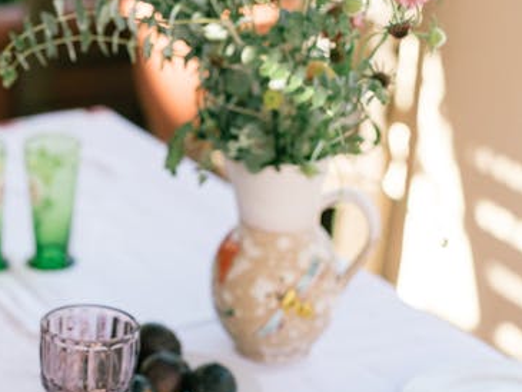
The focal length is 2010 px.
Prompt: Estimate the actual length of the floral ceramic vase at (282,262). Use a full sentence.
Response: The span of the floral ceramic vase at (282,262) along its longest direction is 0.16 meters.

